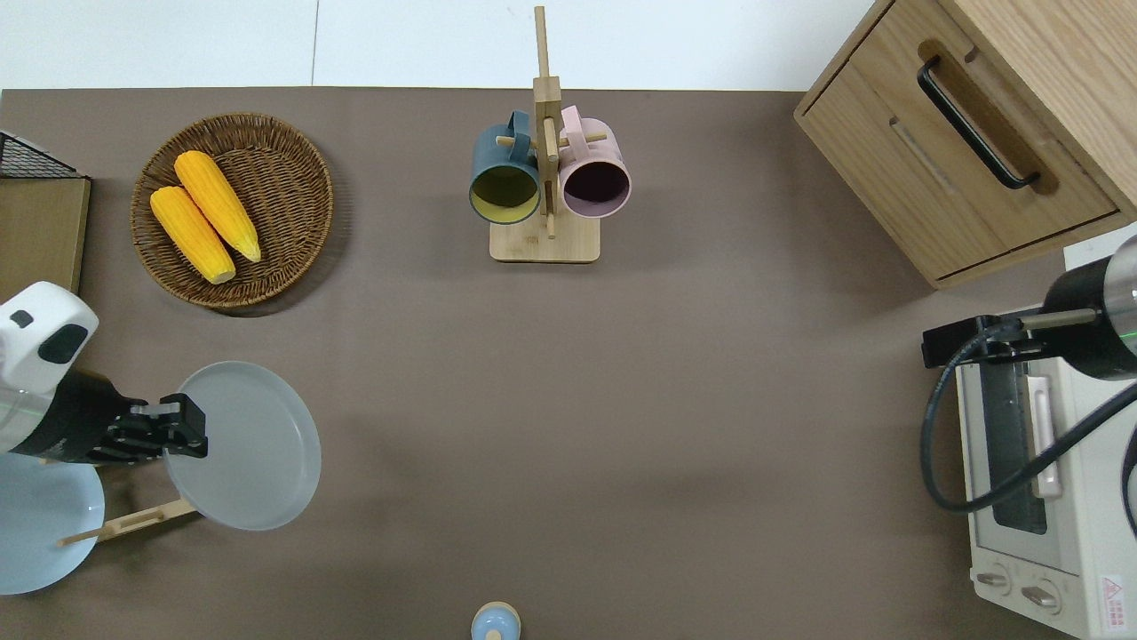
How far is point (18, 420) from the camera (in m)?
0.436
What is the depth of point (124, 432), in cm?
52.8
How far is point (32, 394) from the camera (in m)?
0.440
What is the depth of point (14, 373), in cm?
42.7
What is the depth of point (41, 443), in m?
0.464
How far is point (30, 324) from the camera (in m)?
0.449
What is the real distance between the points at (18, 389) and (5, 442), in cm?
4.2
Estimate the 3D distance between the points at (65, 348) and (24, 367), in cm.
2.7
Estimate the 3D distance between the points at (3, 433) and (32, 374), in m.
0.044
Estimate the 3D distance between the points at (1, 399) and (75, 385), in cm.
5.7
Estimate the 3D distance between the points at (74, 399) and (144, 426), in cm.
6.7
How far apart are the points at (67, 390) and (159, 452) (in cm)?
13.5
